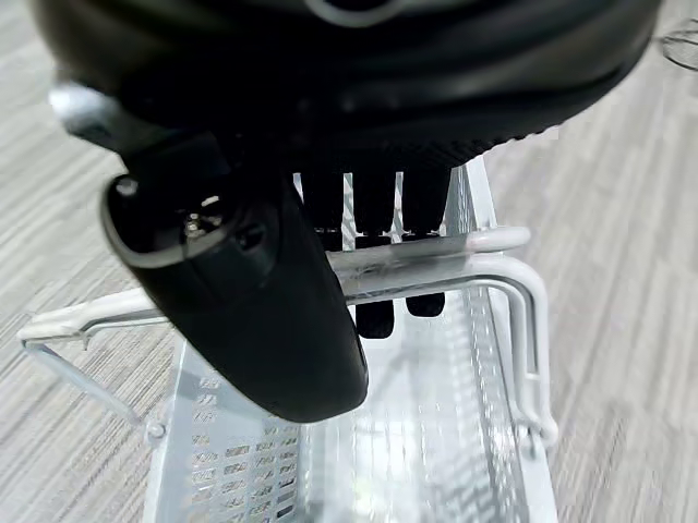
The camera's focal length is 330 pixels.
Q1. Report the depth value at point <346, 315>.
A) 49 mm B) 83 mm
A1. B

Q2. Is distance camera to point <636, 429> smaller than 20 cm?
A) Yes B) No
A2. B

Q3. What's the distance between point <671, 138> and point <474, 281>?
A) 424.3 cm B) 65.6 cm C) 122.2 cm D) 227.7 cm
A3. C

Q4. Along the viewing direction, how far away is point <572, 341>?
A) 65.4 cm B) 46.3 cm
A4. A

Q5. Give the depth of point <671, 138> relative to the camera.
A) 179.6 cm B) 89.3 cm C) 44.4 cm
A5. B

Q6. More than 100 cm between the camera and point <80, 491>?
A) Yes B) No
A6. B

